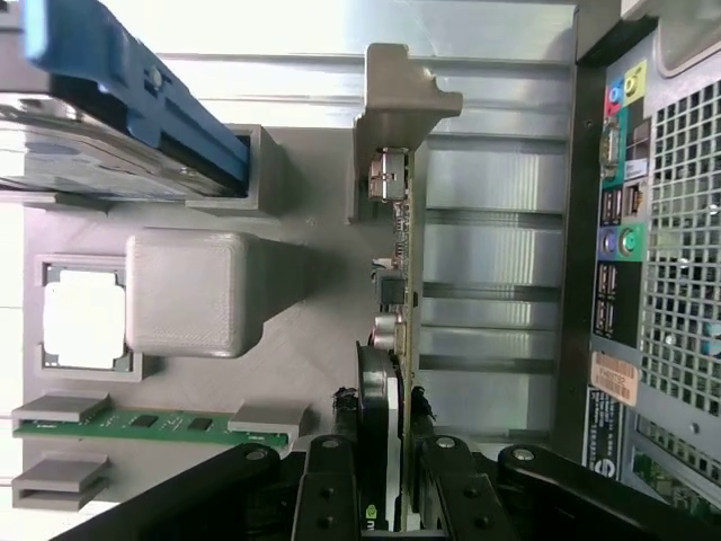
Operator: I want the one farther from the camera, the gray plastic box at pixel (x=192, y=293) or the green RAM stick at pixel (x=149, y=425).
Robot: In terms of distance to the camera, between the gray plastic box at pixel (x=192, y=293) and the green RAM stick at pixel (x=149, y=425) the larger belongs to the green RAM stick.
